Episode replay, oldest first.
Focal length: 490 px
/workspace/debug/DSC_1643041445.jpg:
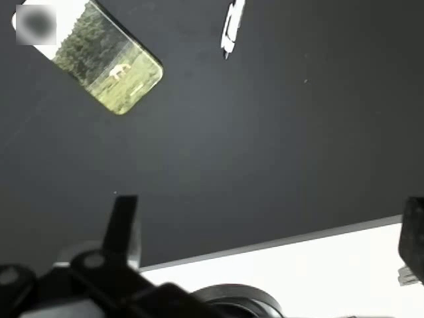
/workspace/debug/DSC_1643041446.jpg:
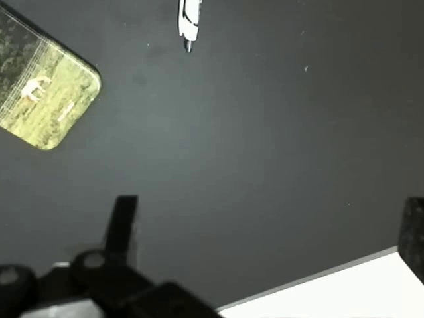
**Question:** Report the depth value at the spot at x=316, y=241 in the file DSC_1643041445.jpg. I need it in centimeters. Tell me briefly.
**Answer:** It's about 68.7 cm away.

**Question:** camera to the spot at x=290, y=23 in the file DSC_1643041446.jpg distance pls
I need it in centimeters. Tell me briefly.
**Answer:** Maybe 36.8 cm.

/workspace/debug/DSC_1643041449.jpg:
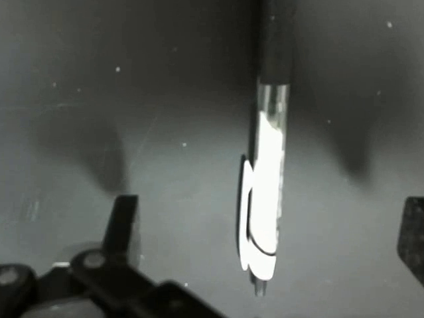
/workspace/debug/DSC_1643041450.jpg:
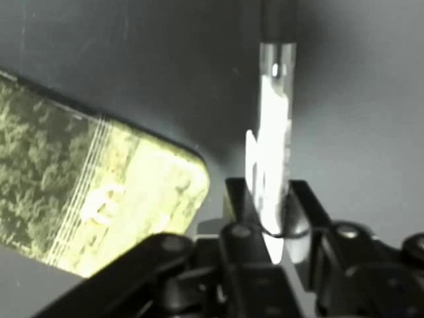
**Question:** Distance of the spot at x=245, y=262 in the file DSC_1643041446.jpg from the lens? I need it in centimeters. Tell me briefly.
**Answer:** I'd say 47.9 cm.

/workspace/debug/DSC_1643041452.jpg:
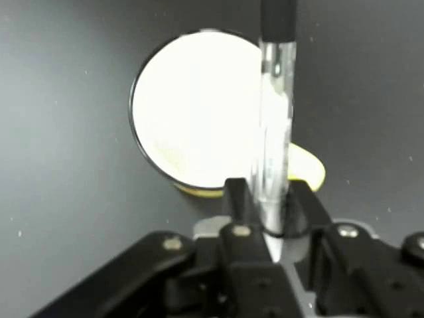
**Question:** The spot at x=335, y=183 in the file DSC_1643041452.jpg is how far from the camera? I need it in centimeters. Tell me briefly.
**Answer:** Around 36.4 cm.

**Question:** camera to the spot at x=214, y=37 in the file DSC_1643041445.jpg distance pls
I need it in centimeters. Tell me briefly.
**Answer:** I'd estimate 50.9 cm.

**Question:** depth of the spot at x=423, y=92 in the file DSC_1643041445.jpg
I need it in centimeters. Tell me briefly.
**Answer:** I'd say 58.1 cm.

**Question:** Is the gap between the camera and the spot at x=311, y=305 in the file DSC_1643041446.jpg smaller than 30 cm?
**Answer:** No.

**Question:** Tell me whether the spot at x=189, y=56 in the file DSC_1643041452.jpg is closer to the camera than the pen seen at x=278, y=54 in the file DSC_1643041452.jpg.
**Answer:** No.

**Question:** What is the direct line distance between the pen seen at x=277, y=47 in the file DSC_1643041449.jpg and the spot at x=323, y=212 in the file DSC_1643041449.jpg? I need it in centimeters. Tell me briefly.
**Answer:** Around 7.1 cm.

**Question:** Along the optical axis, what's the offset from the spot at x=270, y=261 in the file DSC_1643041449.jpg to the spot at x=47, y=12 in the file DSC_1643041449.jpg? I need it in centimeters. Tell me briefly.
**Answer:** Estimated -3.7 cm.

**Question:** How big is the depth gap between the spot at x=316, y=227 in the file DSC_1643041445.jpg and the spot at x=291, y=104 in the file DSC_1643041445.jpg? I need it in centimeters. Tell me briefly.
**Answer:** Something like 10.4 cm.

